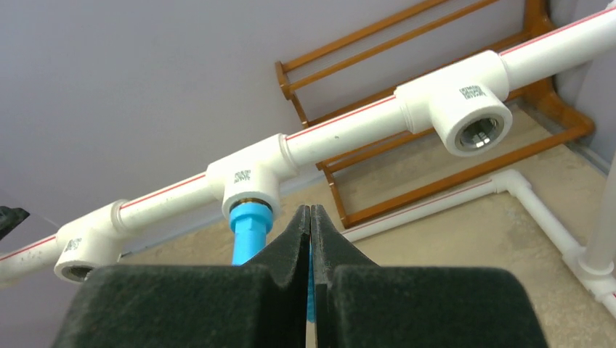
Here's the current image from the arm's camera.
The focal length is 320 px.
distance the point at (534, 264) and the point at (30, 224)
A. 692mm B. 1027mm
B. 1027mm
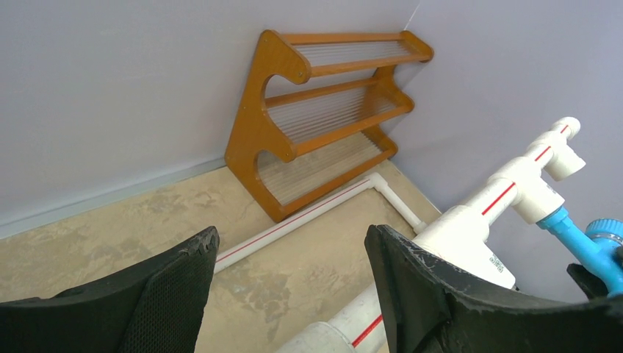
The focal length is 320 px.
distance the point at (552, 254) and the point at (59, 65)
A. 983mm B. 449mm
A. 983mm
